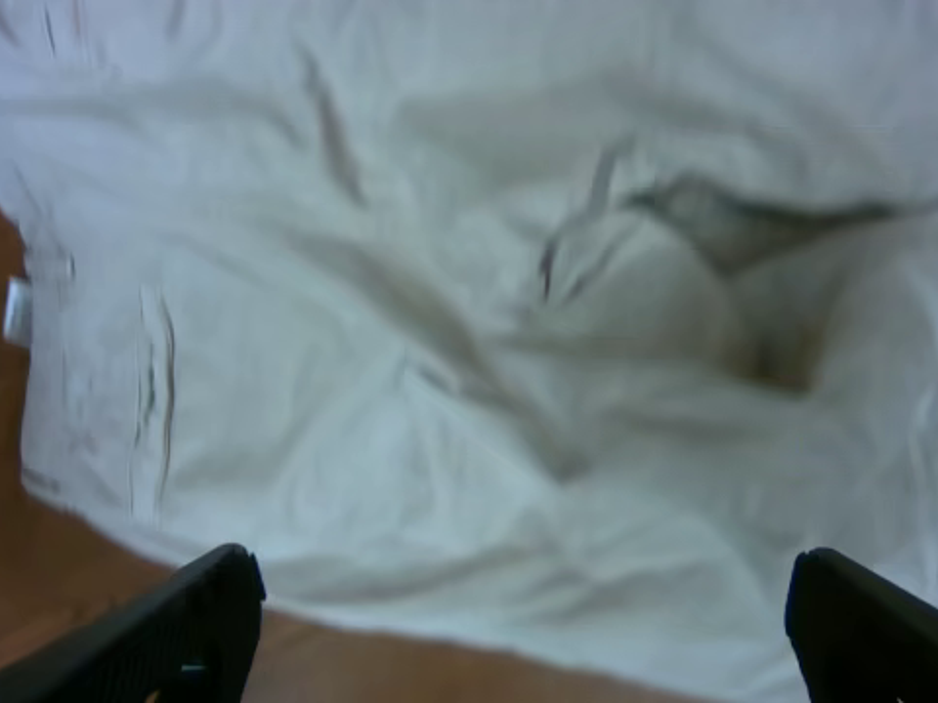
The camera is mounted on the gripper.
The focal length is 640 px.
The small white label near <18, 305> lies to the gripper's left.
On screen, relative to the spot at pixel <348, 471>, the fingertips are lower.
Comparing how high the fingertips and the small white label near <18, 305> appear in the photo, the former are lower.
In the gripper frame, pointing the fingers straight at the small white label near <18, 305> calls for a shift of 31.8 centimeters left and 6.7 centimeters down.
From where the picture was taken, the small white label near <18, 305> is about 39.3 centimeters away.
